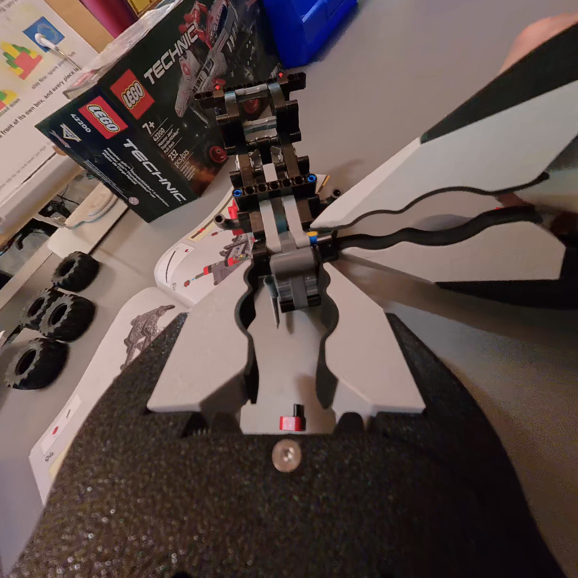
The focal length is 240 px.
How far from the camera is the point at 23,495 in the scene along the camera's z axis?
21.7 centimetres

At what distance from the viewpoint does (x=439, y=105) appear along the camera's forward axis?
0.246 metres

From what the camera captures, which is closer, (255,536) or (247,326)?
(255,536)

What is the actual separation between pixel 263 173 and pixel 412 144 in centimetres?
10.4

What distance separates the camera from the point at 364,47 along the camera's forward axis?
0.354 metres

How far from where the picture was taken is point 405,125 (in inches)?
9.89

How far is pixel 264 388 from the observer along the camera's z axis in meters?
0.181

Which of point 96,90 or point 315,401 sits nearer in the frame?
point 315,401

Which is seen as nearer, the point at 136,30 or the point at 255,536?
the point at 255,536

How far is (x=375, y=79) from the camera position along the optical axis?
309 millimetres

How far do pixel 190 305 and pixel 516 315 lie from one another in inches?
9.90

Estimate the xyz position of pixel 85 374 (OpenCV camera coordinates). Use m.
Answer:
(-0.207, 0.087, 0.247)

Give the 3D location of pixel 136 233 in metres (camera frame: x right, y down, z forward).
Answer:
(-0.224, -0.081, 0.355)

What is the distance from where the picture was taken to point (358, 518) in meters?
0.042

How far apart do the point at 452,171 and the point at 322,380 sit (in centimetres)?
9.0

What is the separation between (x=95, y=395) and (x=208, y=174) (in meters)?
0.288

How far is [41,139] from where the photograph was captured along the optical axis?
288mm
